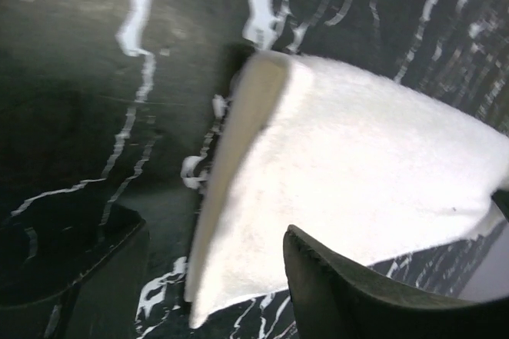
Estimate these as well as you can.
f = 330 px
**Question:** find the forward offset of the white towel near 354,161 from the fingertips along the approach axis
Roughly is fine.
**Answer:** 7 centimetres

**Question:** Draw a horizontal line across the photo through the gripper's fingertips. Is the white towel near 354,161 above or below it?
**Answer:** Above

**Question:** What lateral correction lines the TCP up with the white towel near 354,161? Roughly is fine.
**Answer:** Right by 9 centimetres

